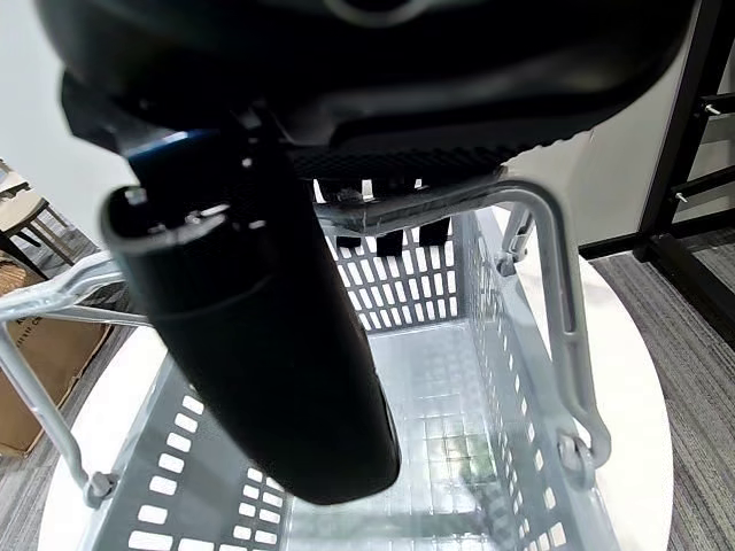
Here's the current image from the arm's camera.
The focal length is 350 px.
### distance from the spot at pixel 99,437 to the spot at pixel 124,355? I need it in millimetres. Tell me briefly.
Best guess: 149mm.

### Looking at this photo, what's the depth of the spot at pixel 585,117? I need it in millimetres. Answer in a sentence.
I'd say 52mm.

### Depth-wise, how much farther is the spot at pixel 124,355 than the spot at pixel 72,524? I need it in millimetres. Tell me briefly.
Estimated 175mm.

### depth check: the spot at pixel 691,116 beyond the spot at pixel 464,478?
Yes

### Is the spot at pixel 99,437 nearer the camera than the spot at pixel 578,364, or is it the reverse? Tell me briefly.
The spot at pixel 578,364.

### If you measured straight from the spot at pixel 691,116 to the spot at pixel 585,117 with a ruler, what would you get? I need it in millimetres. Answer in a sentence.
That's roughly 867mm.

